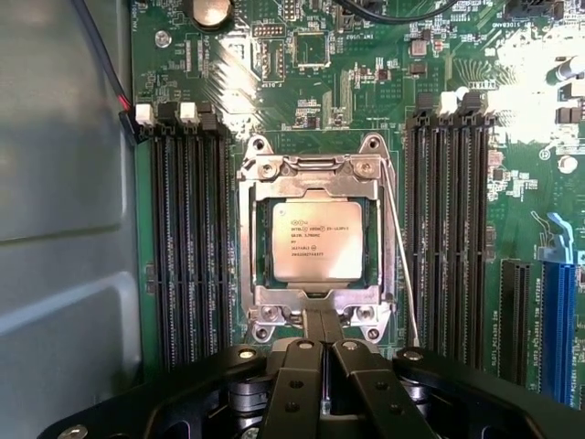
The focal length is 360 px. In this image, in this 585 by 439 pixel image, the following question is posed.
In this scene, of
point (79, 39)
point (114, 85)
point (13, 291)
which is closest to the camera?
point (13, 291)

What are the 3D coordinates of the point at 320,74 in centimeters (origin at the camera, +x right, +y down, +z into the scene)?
(1.4, -7.2, 17.4)

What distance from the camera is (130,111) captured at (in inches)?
6.50

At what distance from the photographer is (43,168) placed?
0.121 m

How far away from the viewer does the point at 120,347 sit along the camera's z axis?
0.175 meters

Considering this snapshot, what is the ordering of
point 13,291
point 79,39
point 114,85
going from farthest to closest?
point 114,85 → point 79,39 → point 13,291

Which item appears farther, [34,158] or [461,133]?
[461,133]

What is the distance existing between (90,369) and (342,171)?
14.0 centimetres

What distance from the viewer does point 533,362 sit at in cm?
17.8

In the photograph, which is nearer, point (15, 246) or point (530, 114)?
point (15, 246)

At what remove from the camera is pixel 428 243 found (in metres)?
0.174

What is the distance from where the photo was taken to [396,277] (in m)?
0.176

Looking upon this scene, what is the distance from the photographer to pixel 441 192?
0.171m

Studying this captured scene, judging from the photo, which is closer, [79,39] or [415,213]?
[79,39]

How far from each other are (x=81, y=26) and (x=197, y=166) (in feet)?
0.235

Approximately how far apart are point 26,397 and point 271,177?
122 mm

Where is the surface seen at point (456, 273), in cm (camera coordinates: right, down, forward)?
(8.0, 2.4, 17.4)

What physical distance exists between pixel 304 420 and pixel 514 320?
0.459 feet

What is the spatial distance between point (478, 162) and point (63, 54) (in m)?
0.180

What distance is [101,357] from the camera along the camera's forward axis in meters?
0.158

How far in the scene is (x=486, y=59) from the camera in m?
0.170

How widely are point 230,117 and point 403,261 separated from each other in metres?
0.110

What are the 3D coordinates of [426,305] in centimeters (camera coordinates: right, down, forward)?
(6.6, 4.0, 17.6)
